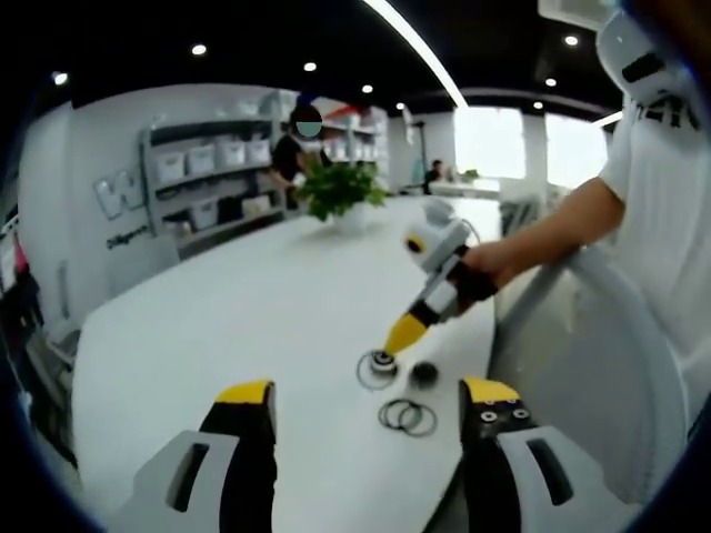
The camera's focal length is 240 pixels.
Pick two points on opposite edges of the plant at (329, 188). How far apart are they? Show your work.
Physical size ≈ 31.8 cm
Opposite edges: (297, 197), (375, 177)
Apparent size = √((375 - 297)² + (197 - 177)²) = 81 px
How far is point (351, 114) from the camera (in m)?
3.124
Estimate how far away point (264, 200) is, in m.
2.460
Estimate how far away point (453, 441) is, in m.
0.192
